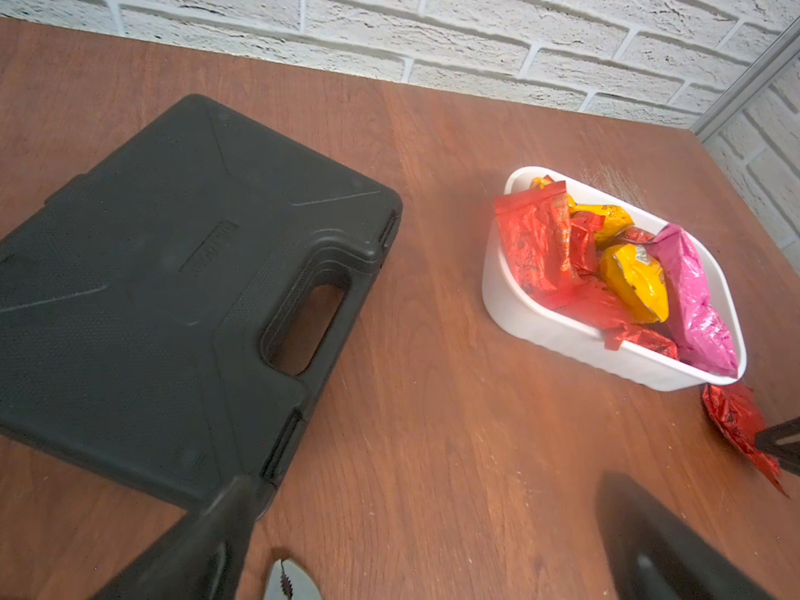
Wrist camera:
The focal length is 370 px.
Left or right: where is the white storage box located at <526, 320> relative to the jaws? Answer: Right.
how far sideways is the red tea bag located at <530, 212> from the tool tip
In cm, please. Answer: 7.9 centimetres to the right.
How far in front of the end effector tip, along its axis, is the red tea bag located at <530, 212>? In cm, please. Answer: 21.5 centimetres.
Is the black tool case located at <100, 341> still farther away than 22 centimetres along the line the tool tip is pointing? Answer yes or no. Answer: No.
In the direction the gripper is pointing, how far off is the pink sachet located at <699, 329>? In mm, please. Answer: 183 millimetres.
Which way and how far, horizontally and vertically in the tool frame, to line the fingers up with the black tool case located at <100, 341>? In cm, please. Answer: 16.8 centimetres to the left, then 2.4 centimetres down.
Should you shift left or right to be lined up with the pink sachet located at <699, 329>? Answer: Right.
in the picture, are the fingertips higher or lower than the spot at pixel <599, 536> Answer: Higher.
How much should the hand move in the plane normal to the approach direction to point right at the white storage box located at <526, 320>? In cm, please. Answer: 8.1 centimetres to the right, then 7.9 centimetres down.
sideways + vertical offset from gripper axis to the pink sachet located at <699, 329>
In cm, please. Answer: 21.5 centimetres to the right, then 7.8 centimetres down.
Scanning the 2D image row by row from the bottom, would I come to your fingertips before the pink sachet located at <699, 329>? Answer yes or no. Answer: Yes.
